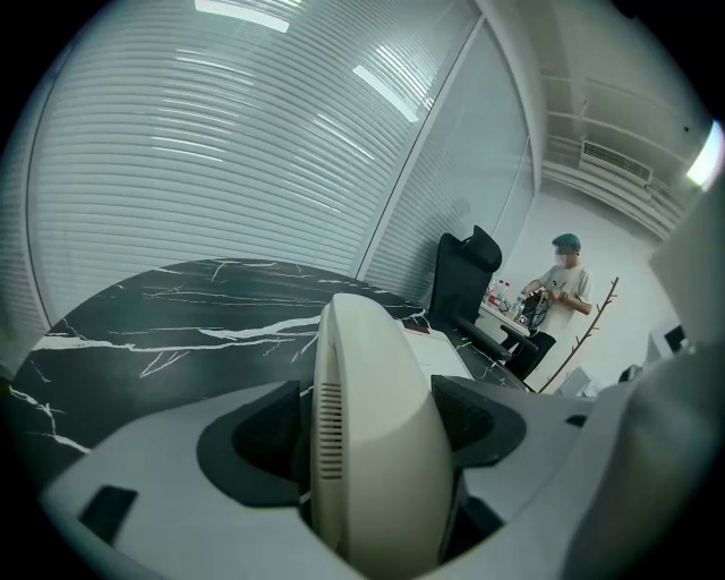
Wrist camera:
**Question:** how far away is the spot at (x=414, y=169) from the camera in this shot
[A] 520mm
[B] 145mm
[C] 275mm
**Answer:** A

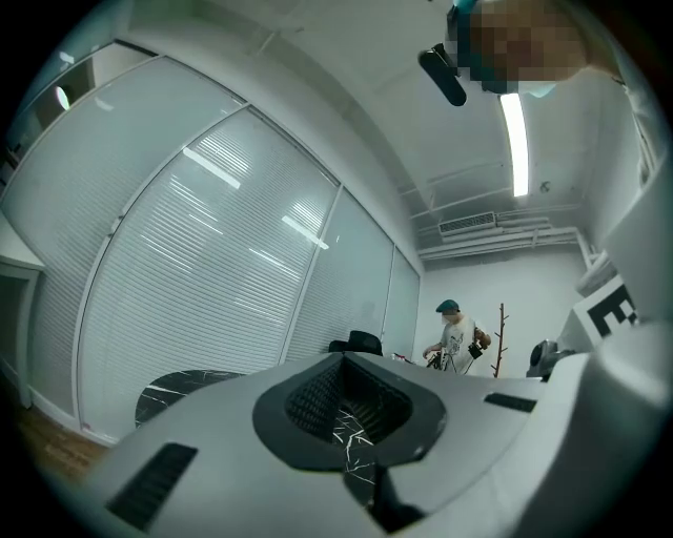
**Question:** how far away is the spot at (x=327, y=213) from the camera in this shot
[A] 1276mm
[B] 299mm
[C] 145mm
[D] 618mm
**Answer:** A

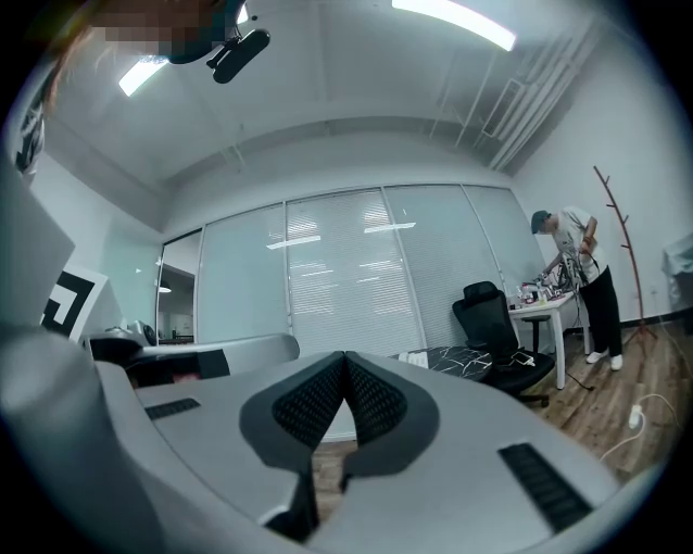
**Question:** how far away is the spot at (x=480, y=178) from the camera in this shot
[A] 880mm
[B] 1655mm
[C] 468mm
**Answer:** B

